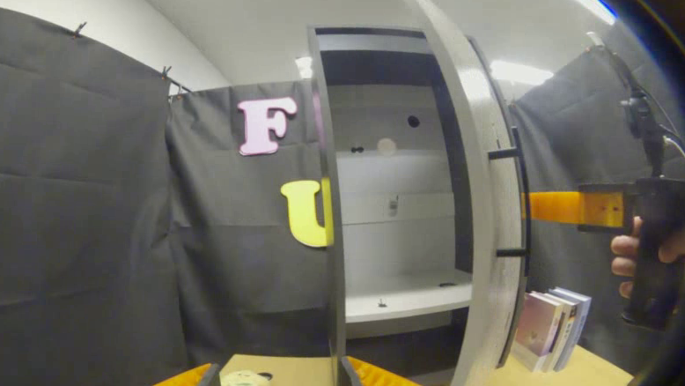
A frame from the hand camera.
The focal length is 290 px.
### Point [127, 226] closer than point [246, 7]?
yes

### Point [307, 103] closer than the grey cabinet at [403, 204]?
no

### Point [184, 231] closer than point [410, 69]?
no

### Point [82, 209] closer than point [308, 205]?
yes

